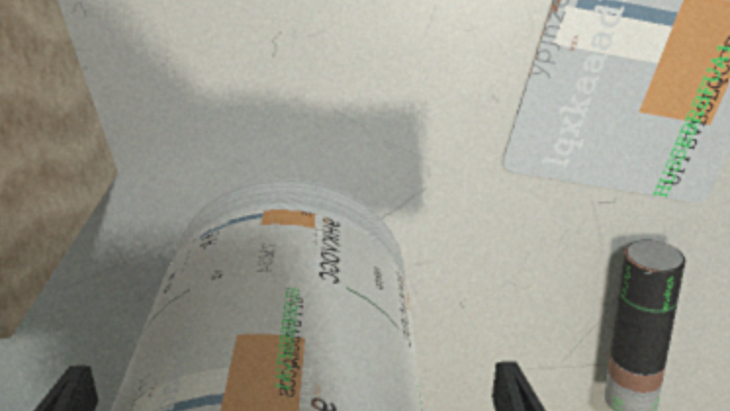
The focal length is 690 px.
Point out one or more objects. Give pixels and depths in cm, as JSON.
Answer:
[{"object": "battery", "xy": [642, 327], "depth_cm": 18.0}]

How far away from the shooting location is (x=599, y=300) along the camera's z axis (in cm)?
19.3

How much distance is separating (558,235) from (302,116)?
0.242ft

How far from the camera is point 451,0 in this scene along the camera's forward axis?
15.0cm

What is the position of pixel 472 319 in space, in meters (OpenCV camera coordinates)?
(0.030, 0.031, 0.195)

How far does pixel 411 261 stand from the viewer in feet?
0.607

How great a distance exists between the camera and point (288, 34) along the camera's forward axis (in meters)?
0.153

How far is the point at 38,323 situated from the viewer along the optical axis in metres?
0.193

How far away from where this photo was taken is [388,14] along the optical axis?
0.497 feet

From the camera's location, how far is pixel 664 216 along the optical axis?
0.180m

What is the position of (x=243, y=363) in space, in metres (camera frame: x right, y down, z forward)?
(-0.020, 0.026, 0.116)

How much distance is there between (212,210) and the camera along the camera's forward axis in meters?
0.169
